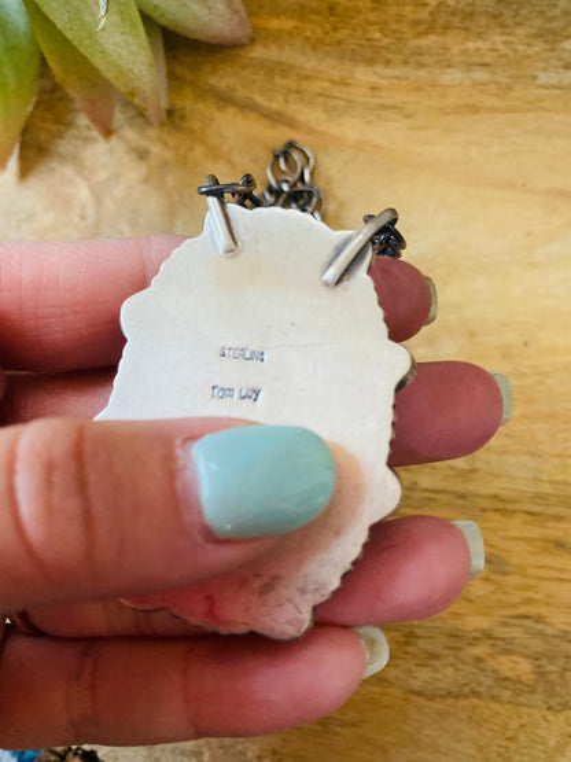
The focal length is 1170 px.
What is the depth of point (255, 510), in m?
0.133
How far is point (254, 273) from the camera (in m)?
0.153
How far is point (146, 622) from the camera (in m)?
0.164
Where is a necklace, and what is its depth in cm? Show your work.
Pixel: (275, 368)
Edges: (275, 154), (287, 636)
Span in the image = sqrt((287 - 275)^2 + (636 - 154)^2) = 482 px
True span ≈ 6.1 cm
Depth = focal length * true span / span in the image = 1170 * 6.1 / 482 = 14.8 cm
